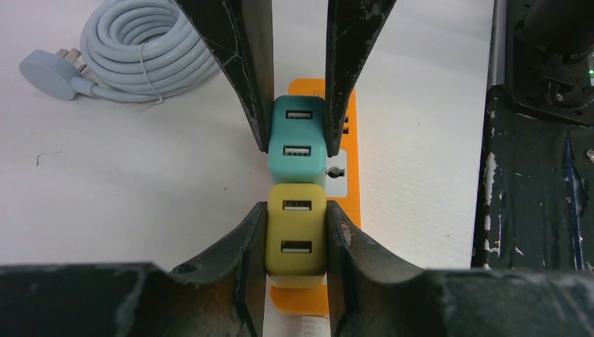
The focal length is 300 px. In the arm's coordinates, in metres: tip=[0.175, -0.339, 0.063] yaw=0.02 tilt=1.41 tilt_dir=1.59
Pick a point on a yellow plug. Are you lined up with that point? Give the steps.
Yellow plug: at (295, 226)
Going straight down, the gripper lands at: (297, 207)
Gap right in the image ≈ 0.000 m
Gap up in the image ≈ -0.017 m
Image right, in the arm's axes = (cos(yaw), sin(yaw)) = (cos(0.02), sin(0.02)) = (1.000, 0.020)
Image up, in the arm's axes = (-sin(yaw), cos(yaw)) = (-0.020, 1.000)
Move = gap right × image right + gap up × image up = 0.000 × (1.000, 0.020) + (-0.017) × (-0.020, 1.000) = (0.000, -0.017) m
Goal = tip + move = (0.175, -0.339) + (0.000, -0.017) = (0.175, -0.356) m
Distance to move = √(0.000² + (-0.017)²) = 0.017 m
Lined up (within 0.02 m)? 0.017 < 0.02, so yes
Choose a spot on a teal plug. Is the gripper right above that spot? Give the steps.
Teal plug: at (298, 152)
Going straight down, the gripper lands at: (297, 207)
Gap right in the image ≈ 0.000 m
Gap up in the image ≈ 0.013 m
Image right, in the arm's axes = (cos(yaw), sin(yaw)) = (cos(0.02), sin(0.02)) = (1.000, 0.020)
Image up, in the arm's axes = (-sin(yaw), cos(yaw)) = (-0.020, 1.000)
Move = gap right × image right + gap up × image up = 0.000 × (1.000, 0.020) + 0.013 × (-0.020, 1.000) = (0.000, 0.013) m
Goal = tip + move = (0.175, -0.339) + (0.000, 0.013) = (0.175, -0.326) m
Distance to move = √(0.000² + 0.013²) = 0.013 m
Lined up (within 0.02 m)? 0.013 < 0.02, so yes
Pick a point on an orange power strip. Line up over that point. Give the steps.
Orange power strip: at (295, 301)
Going straight down, the gripper lands at: (297, 207)
Gap right in the image ≈ 0.000 m
Gap up in the image ≈ -0.041 m
Image right, in the arm's axes = (cos(yaw), sin(yaw)) = (cos(0.02), sin(0.02)) = (1.000, 0.020)
Image up, in the arm's axes = (-sin(yaw), cos(yaw)) = (-0.020, 1.000)
Move = gap right × image right + gap up × image up = 0.000 × (1.000, 0.020) + (-0.041) × (-0.020, 1.000) = (0.001, -0.041) m
Goal = tip + move = (0.175, -0.339) + (0.001, -0.041) = (0.176, -0.380) m
Distance to move = √(0.001² + (-0.041)²) = 0.041 m
Lined up before moving (within 0.02 m)? 0.041 ≥ 0.02, so no
